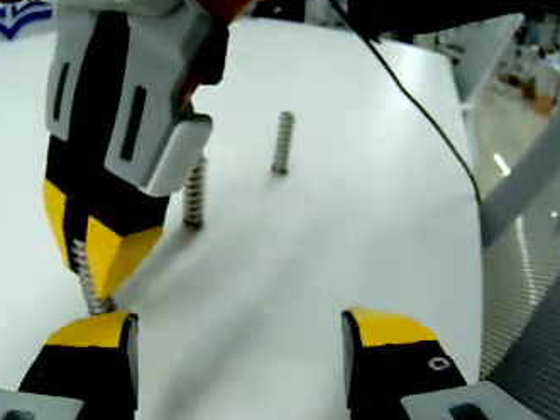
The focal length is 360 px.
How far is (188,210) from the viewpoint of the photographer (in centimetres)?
23.8

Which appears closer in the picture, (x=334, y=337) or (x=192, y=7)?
(x=192, y=7)

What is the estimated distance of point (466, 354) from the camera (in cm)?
18.4

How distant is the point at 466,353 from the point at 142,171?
0.202 m

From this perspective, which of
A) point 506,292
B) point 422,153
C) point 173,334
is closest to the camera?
point 173,334

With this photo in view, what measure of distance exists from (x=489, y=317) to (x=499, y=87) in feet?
17.557

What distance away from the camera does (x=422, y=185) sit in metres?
0.347

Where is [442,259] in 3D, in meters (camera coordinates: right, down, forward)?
(0.125, 0.042, 0.256)

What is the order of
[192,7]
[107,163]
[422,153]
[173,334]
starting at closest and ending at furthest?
[192,7] < [107,163] < [173,334] < [422,153]

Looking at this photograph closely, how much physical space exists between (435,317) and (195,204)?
175 millimetres

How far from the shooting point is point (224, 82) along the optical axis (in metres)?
0.553

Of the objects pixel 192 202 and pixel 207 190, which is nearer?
pixel 192 202

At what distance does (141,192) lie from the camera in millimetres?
121

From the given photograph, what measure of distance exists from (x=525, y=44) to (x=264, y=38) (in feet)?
16.758

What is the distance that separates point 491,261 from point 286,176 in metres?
0.215

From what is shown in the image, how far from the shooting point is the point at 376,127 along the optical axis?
46.9 centimetres

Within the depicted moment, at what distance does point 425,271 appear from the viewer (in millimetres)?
243

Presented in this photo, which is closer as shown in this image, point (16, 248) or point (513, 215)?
point (16, 248)

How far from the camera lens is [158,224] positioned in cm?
13.7

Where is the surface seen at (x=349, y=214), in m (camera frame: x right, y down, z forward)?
(0.057, 0.004, 0.291)

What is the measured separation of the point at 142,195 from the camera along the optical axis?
12.2cm

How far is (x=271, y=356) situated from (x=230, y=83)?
473 mm

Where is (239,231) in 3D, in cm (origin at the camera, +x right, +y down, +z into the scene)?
(-2.9, 1.5, 25.5)
